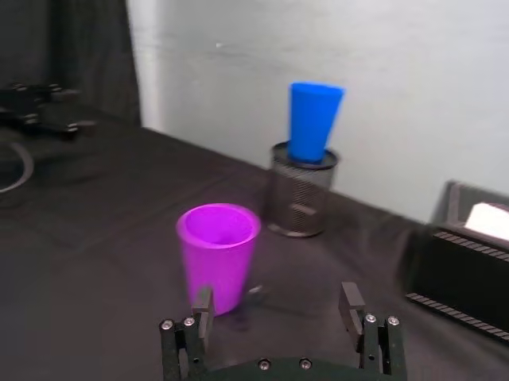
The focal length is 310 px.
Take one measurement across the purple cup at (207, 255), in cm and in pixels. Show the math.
Actual span ≈ 5.7 cm
Endpoints: (181, 248), (249, 266)
Span in the image = √((249 - 181)² + (266 - 248)²) = 70 px
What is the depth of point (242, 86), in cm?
88.8
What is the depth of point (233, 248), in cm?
22.9
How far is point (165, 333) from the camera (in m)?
0.133
